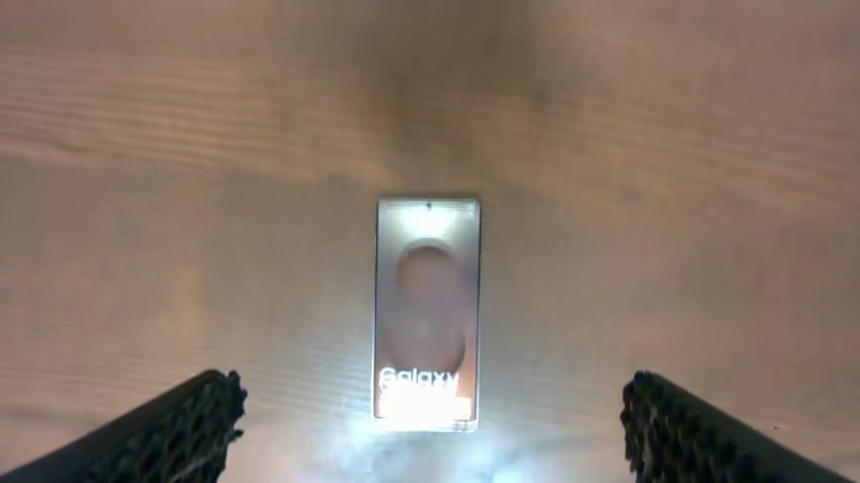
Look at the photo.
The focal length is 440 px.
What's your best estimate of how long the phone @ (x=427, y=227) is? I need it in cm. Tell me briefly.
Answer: Roughly 17.1cm.
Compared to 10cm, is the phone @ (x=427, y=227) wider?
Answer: no
